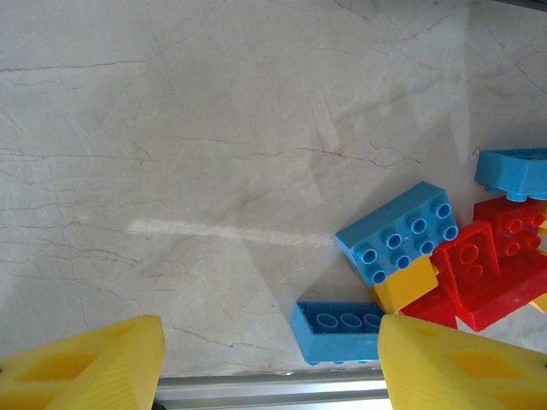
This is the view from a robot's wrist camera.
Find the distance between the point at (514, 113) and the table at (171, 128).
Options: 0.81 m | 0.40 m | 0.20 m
0.20 m
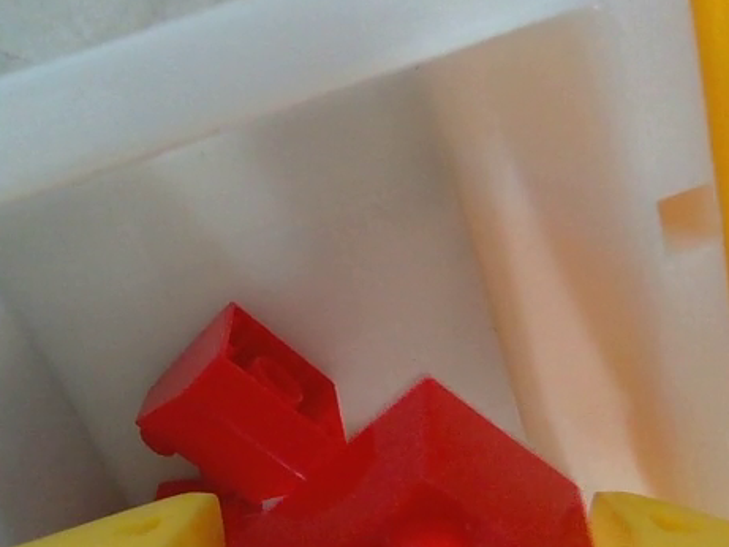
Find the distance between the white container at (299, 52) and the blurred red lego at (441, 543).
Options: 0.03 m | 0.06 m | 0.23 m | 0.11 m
0.06 m
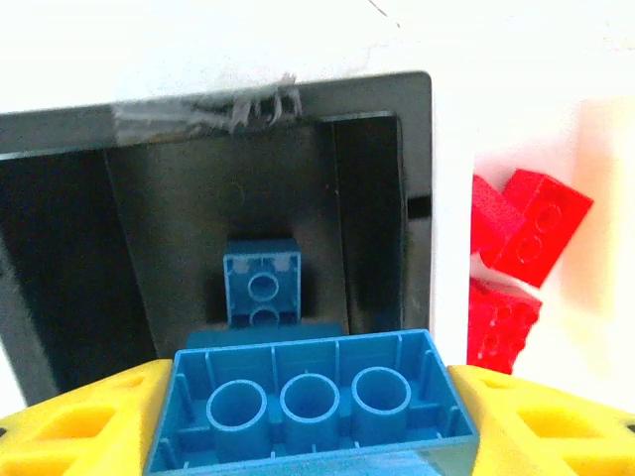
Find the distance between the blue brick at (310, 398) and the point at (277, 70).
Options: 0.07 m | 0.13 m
0.13 m
